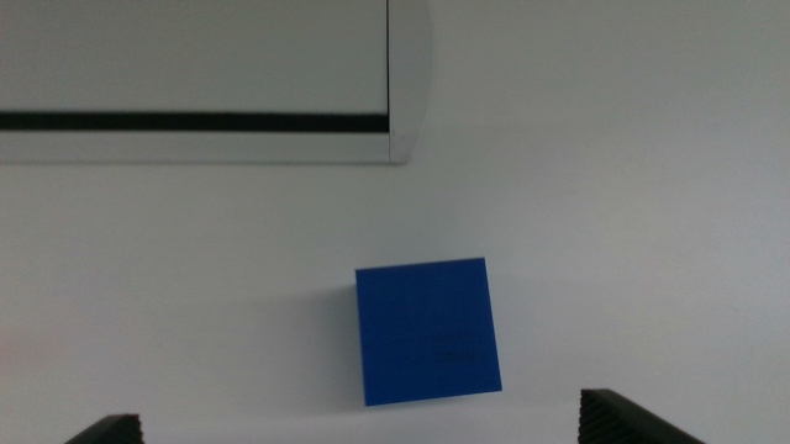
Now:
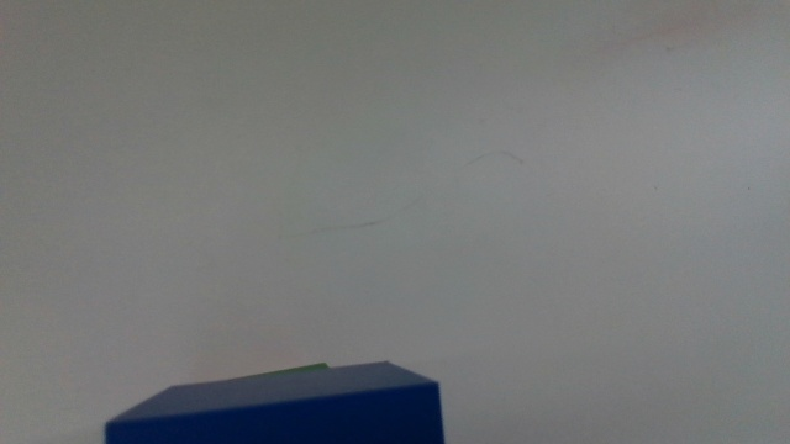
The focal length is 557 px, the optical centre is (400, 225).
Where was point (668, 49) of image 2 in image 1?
out of view
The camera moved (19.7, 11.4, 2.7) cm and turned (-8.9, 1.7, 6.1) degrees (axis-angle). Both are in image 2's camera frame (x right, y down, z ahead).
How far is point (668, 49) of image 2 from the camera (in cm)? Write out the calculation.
In image 1: out of view, so can't triangulate
Depth ≈ 22.6 cm
